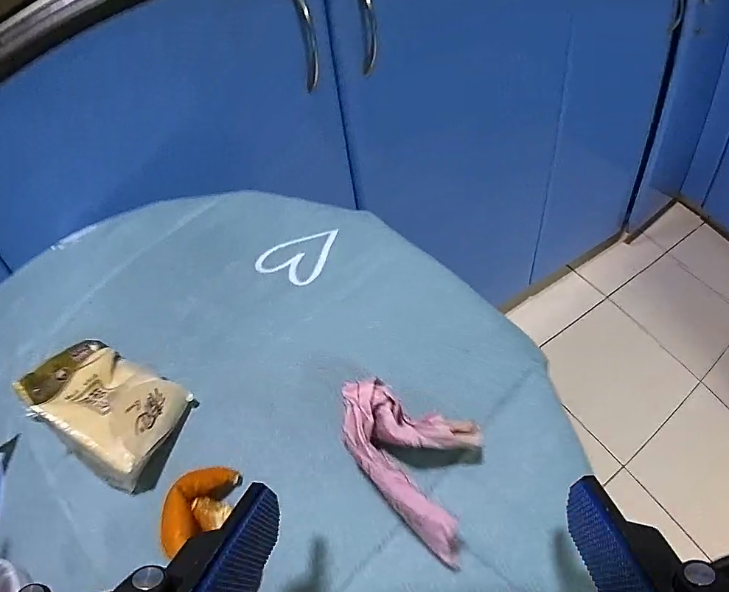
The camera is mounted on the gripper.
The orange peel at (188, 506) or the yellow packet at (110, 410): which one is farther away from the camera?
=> The yellow packet
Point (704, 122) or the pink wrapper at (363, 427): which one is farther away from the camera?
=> Point (704, 122)
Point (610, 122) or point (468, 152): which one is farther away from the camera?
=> Point (610, 122)
